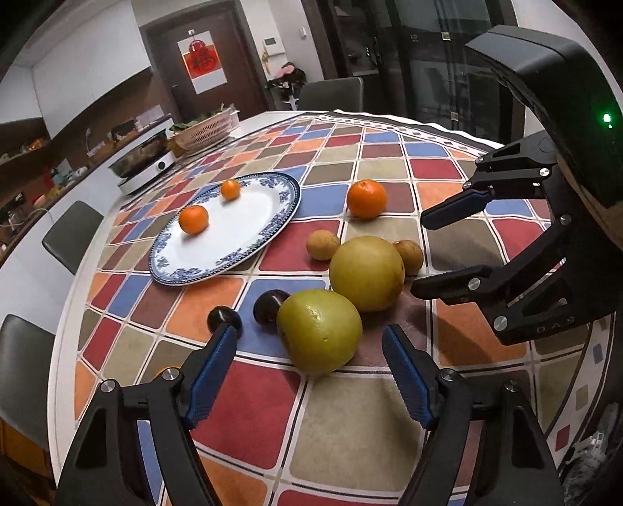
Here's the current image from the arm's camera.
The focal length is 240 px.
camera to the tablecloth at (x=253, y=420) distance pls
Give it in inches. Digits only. 4.8
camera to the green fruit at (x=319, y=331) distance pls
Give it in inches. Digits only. 4.3
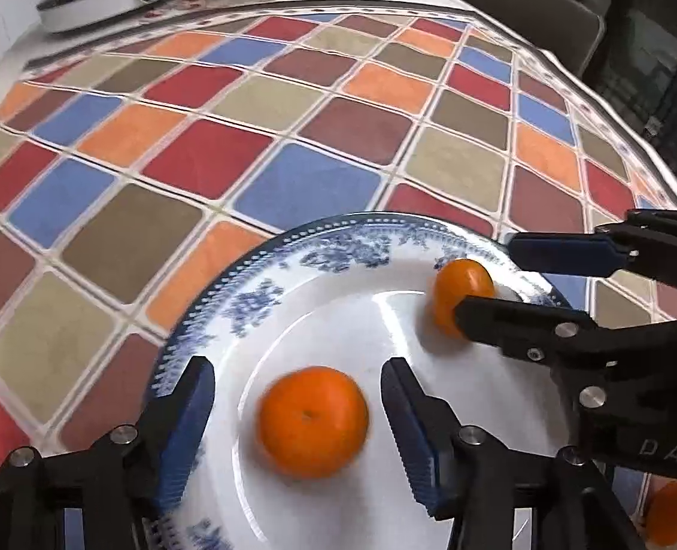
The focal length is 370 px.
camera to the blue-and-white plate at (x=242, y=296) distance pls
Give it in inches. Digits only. 6.1
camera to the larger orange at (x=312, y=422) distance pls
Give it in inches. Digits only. 4.6
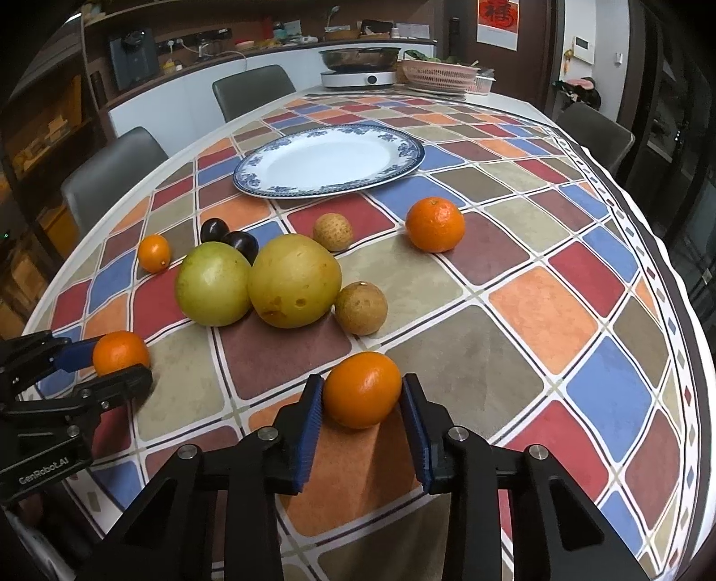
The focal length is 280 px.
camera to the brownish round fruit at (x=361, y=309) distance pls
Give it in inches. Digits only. 5.2
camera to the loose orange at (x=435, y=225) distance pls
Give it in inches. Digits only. 6.4
